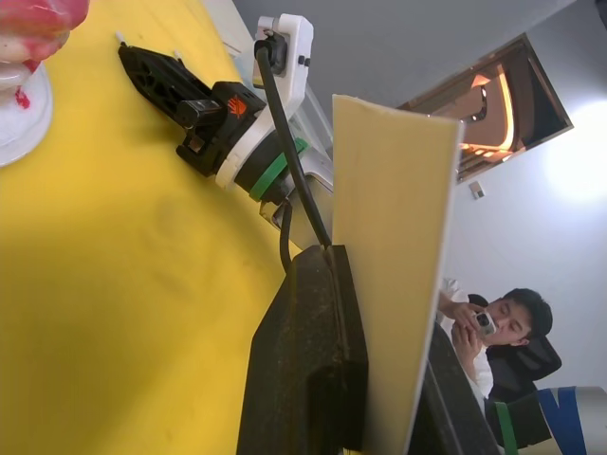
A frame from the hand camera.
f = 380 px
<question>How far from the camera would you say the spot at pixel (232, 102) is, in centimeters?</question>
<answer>25.6 centimeters.</answer>
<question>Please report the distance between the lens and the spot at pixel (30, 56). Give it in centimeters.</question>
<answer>It's about 13.1 centimeters away.</answer>
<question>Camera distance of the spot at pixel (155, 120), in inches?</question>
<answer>The spot at pixel (155, 120) sits about 10.2 inches away.</answer>
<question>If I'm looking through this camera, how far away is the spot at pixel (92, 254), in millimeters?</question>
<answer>Depth: 165 millimeters.</answer>
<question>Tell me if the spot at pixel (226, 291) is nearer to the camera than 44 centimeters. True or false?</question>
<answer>True.</answer>
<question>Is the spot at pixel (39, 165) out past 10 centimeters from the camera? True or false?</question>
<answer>True.</answer>
